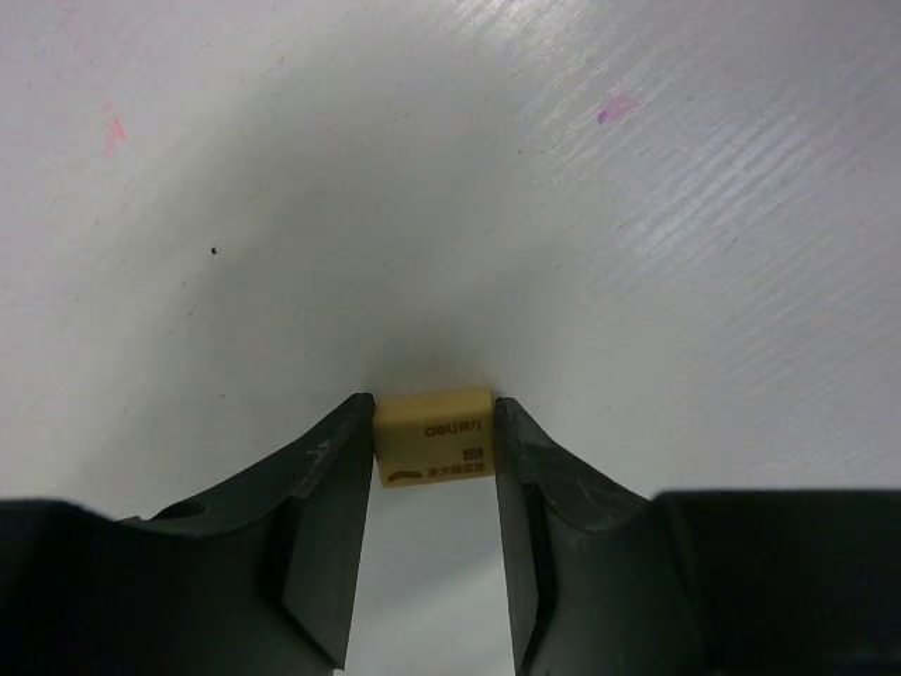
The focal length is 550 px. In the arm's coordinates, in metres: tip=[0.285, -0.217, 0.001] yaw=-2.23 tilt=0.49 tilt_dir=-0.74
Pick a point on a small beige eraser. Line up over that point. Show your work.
Small beige eraser: at (434, 448)
Going straight down, the gripper lands at: (432, 405)
Gap right in the picture: about 0.001 m
Gap up in the picture: about -0.007 m
Picture right, in the arm's axes = (cos(yaw), sin(yaw)) = (cos(-2.23), sin(-2.23)) = (-0.612, -0.790)
Picture up, in the arm's axes = (-sin(yaw), cos(yaw)) = (0.790, -0.612)
Move = gap right * picture right + gap up * picture up = 0.001 * (-0.612, -0.790) + (-0.007) * (0.790, -0.612) = (-0.006, 0.003) m
Target = tip + move = (0.285, -0.217) + (-0.006, 0.003) = (0.279, -0.214) m
Length of the move = sqrt((-0.006)^2 + 0.003^2) = 0.007 m
Lined up already (within 0.02 m)? 0.007 < 0.02, so yes
